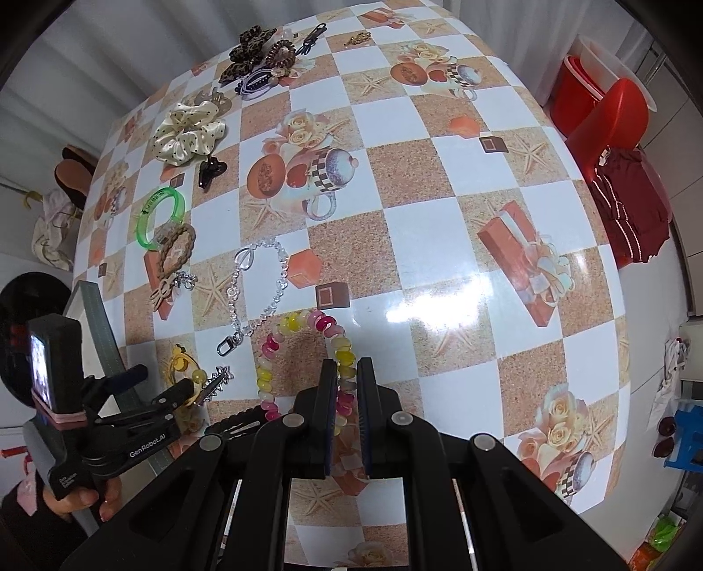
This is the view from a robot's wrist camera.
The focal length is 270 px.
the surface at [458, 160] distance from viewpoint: 20.3 centimetres
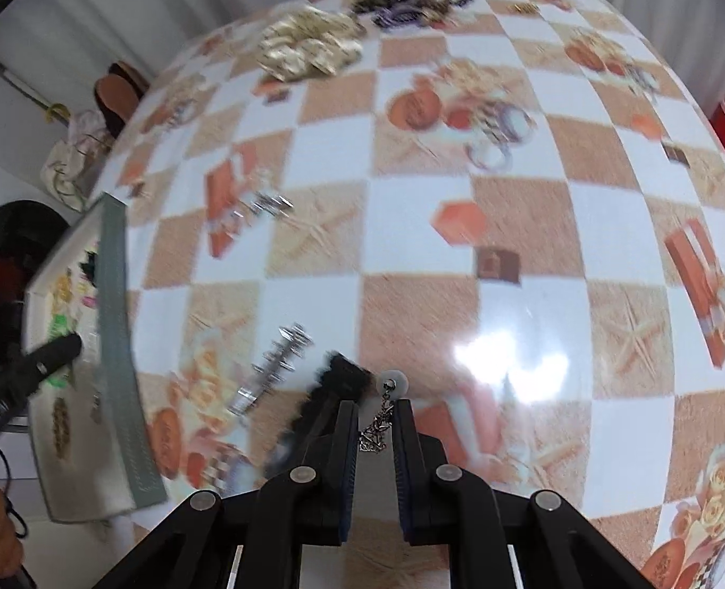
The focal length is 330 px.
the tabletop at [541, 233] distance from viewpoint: 16.7 centimetres
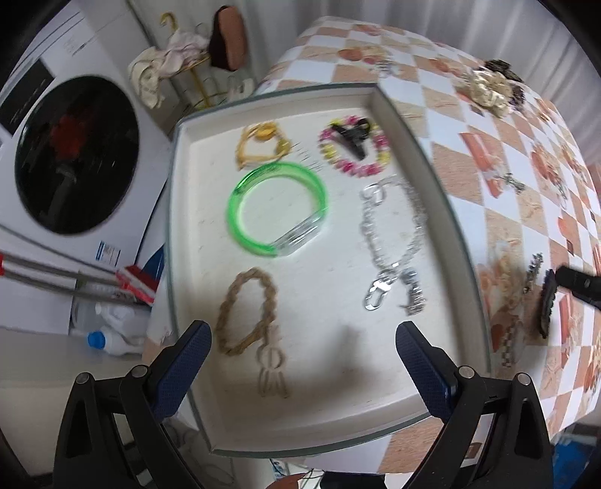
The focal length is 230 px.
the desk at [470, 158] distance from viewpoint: 19.9 centimetres
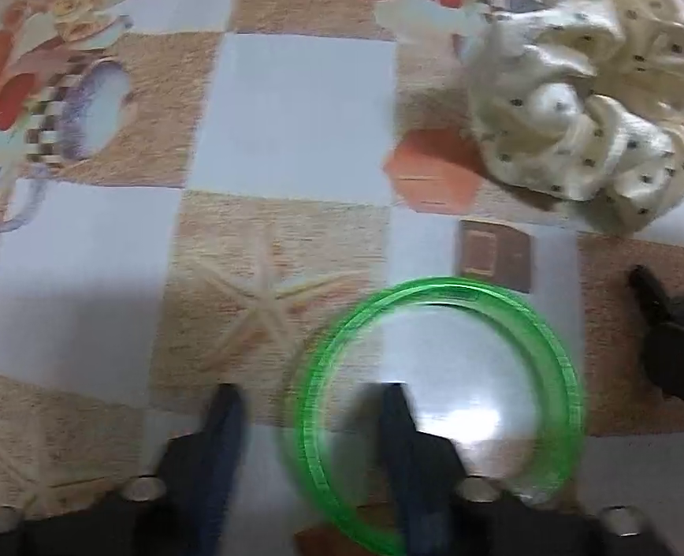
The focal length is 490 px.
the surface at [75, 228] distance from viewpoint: 13.7 centimetres
